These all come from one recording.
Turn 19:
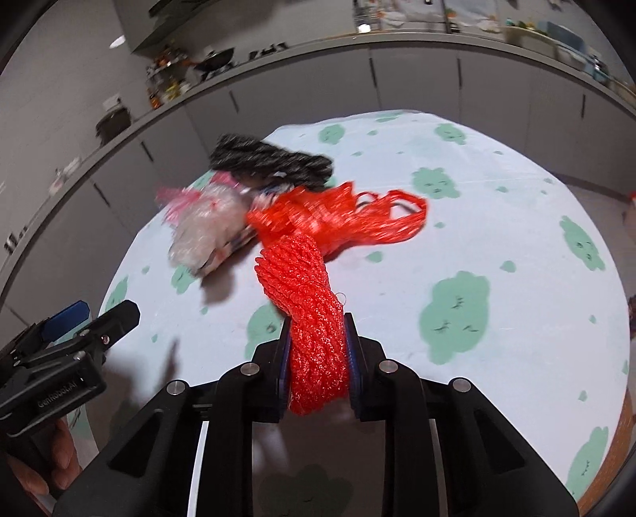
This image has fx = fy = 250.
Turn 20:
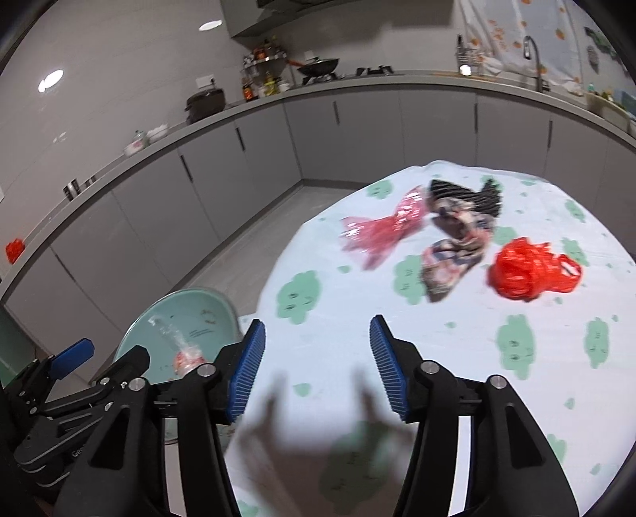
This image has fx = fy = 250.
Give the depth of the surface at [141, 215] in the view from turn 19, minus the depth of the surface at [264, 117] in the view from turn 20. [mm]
-217 mm
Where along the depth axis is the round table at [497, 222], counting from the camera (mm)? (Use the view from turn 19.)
167 mm
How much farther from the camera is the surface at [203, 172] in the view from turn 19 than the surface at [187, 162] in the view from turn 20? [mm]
529 mm
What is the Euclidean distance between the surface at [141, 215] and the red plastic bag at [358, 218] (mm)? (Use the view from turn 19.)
1441 mm
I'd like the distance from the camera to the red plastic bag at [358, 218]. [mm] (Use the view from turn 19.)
188 mm
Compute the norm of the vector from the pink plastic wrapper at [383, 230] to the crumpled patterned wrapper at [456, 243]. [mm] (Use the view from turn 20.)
90 mm
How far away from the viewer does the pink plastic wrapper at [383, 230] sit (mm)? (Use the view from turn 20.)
268 mm
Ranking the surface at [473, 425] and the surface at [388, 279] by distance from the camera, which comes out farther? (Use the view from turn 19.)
the surface at [388, 279]
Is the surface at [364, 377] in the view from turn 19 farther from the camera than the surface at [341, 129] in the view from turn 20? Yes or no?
no
